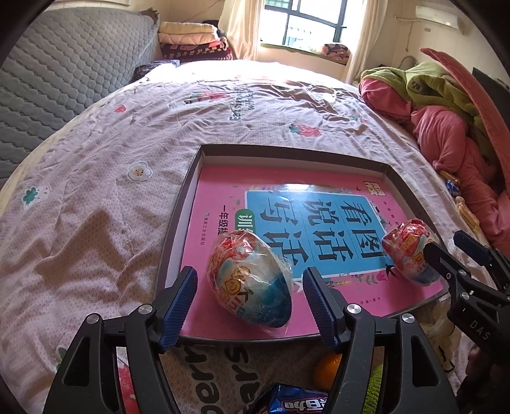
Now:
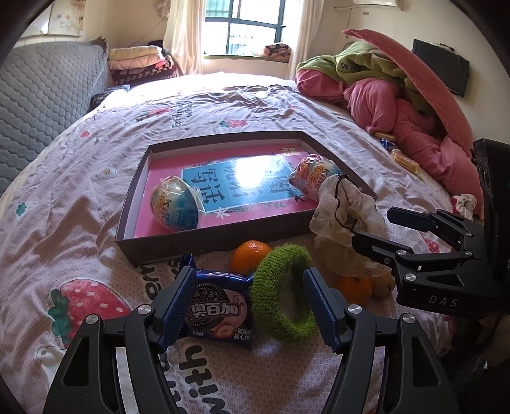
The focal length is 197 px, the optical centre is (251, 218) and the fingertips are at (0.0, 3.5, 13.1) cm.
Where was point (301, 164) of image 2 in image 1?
[407, 233]
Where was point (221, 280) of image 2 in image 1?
[308, 413]
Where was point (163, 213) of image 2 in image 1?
[234, 304]
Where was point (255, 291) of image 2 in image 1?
out of view
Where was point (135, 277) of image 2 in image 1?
[180, 371]
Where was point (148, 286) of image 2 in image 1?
[199, 388]
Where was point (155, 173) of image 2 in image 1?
[207, 187]
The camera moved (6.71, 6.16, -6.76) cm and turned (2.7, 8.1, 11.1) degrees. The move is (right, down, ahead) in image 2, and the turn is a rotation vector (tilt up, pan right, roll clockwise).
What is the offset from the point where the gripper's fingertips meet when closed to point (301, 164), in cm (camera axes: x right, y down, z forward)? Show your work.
Match in image 1: (407, 233)
Lens distortion: too large to triangulate
Depth: about 23.0 cm
Right of the camera: about 6.0 cm
Down from the camera: about -6.6 cm
Offset = (right, down, depth) - fingertips = (6.0, -6.6, 23.0) - (0.0, 3.5, 13.1) = (6.0, -10.1, 9.9) cm
Would the fingertips close on that exact spot? no
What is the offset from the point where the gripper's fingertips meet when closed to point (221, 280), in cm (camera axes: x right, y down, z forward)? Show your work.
Match in image 1: (308, 413)
Lens distortion: too large to triangulate
Depth: about 13.0 cm
Right of the camera: about -2.1 cm
Down from the camera: about 4.3 cm
Offset = (right, down, depth) - fingertips = (-2.1, 4.3, 13.0) - (0.0, 3.5, 13.1) = (-2.1, 0.8, -0.1) cm
Would the fingertips close on that exact spot? maybe
